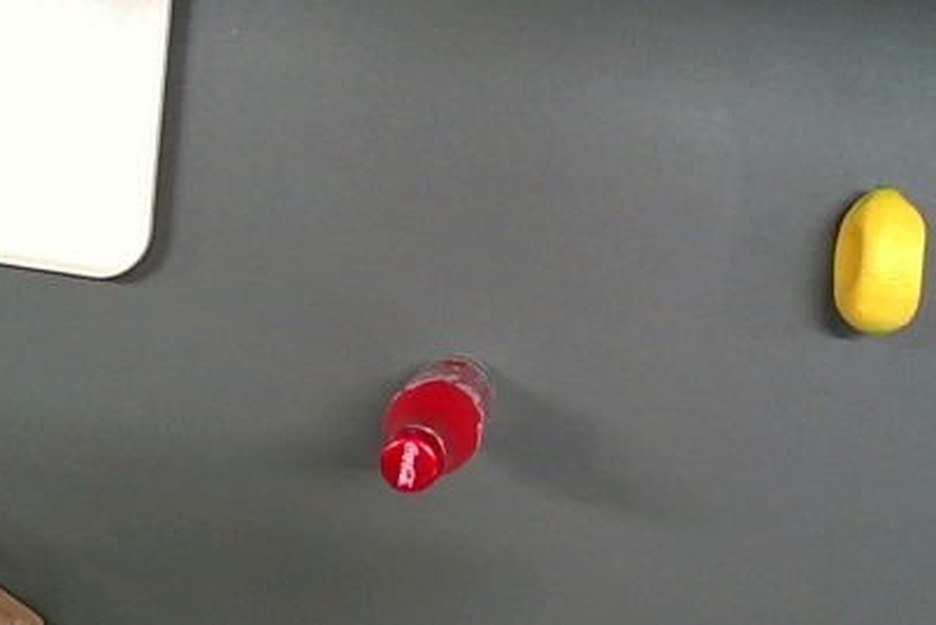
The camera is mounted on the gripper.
* **the yellow lemon @ column 879, row 245 end-to-end length:** 8.7 centimeters
* **measured depth of the yellow lemon @ column 879, row 245:** 51.3 centimeters
* **breadth of the yellow lemon @ column 879, row 245:** 5.0 centimeters
